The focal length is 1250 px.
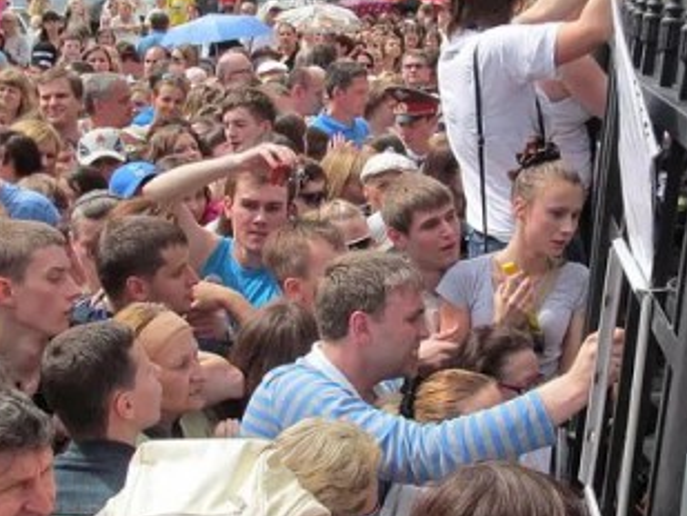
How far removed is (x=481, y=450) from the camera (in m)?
2.72

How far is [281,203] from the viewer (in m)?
4.71

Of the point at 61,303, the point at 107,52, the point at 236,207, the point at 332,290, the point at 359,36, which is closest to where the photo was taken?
the point at 332,290

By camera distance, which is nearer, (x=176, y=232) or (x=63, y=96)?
(x=176, y=232)

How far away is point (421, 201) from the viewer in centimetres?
419

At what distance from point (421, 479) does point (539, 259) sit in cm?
99

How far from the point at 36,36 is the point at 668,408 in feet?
49.2

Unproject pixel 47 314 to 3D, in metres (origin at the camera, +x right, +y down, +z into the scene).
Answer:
(-0.87, 0.17, 3.71)

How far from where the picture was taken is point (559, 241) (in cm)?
349

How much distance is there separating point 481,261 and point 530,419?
1.18m

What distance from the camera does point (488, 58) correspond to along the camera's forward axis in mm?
3431

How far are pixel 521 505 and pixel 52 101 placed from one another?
19.5 ft

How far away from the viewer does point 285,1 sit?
28.9m

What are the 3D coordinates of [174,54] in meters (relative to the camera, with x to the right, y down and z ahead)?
(-1.86, -2.24, 13.78)

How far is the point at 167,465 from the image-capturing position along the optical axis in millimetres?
2511

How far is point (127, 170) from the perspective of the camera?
528 centimetres

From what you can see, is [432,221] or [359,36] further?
[359,36]

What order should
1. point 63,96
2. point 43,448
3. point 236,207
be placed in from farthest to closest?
point 63,96
point 236,207
point 43,448

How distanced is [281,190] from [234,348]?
1.00 meters

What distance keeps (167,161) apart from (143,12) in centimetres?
1786

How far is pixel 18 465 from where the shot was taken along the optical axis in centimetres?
256

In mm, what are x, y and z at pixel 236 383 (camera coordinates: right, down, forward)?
(-310, 366, 3670)

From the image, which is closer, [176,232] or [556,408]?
[556,408]
